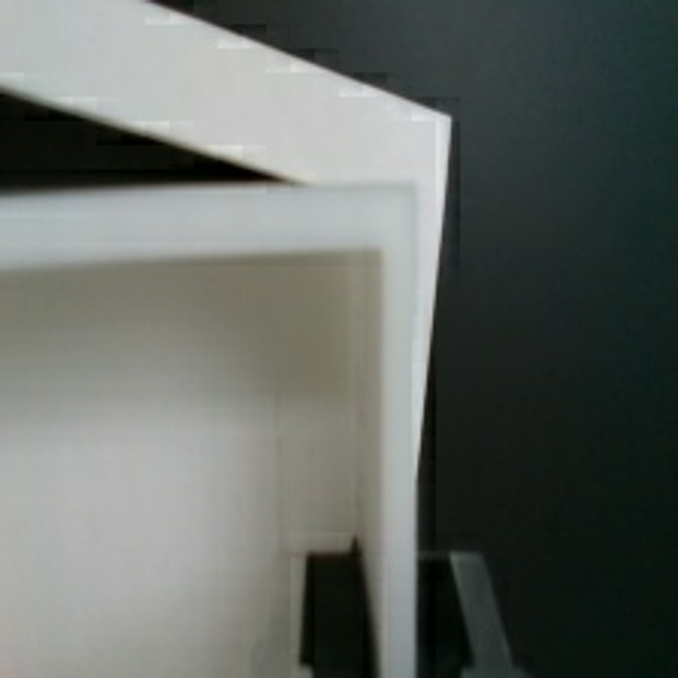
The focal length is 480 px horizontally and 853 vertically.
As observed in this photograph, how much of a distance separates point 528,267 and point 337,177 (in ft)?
0.304

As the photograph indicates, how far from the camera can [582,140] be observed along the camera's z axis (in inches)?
7.83

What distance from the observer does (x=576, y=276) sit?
0.203 m

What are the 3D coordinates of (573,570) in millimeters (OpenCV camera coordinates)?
(102, 59, 214)

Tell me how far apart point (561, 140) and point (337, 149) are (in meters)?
0.104

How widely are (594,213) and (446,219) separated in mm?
66

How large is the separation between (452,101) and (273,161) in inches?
3.09

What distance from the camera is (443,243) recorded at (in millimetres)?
190

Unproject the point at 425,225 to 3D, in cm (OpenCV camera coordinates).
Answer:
(2.7, -2.0, 15.8)

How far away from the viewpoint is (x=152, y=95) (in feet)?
0.451

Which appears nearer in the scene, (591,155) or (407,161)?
(407,161)

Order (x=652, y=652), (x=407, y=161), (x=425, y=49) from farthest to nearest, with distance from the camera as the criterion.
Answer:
(x=652, y=652), (x=425, y=49), (x=407, y=161)

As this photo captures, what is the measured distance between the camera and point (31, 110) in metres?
0.159

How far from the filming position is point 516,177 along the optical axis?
194 mm

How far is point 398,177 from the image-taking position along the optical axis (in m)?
0.155

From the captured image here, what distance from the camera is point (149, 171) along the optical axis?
16.7 cm

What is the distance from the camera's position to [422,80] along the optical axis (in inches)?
7.23

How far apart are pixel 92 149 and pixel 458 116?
0.133 meters

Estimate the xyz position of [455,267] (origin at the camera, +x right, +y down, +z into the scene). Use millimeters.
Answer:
(45, -15, 192)

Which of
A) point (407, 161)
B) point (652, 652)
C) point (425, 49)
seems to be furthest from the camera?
point (652, 652)

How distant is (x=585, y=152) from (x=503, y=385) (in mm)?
64

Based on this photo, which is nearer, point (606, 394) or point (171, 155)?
point (171, 155)

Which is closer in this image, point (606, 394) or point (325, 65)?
point (325, 65)
